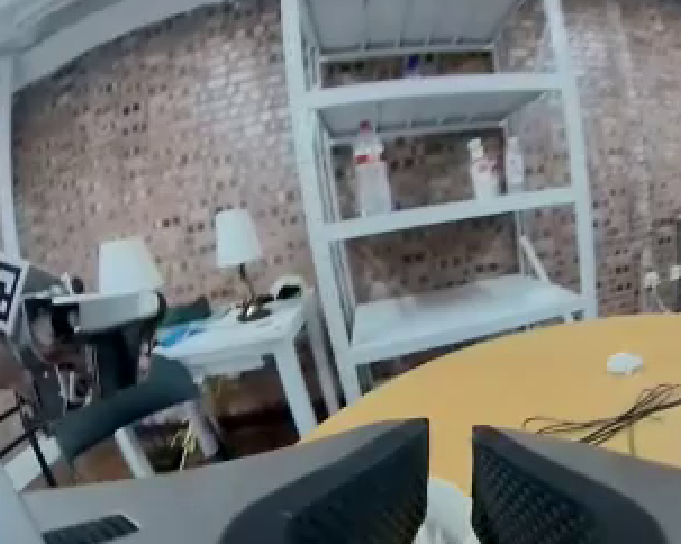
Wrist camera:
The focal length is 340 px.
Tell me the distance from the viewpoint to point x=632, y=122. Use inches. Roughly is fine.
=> About 52 inches.
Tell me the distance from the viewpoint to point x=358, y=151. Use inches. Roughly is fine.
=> About 43 inches.
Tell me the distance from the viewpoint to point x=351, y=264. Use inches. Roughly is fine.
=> About 68 inches.
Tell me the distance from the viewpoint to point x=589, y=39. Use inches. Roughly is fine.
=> About 51 inches.
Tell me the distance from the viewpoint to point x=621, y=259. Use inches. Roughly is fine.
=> About 58 inches.
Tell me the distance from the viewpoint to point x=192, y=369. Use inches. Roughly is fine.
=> About 46 inches.
